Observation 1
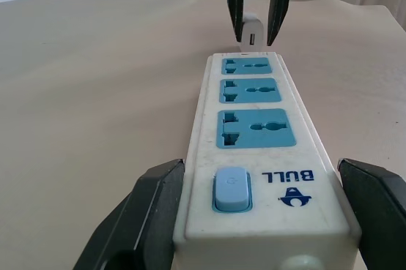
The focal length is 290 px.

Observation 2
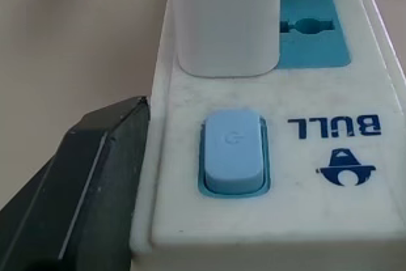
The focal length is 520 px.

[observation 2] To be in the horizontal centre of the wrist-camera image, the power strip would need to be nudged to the left.
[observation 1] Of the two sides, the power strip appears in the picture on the right.
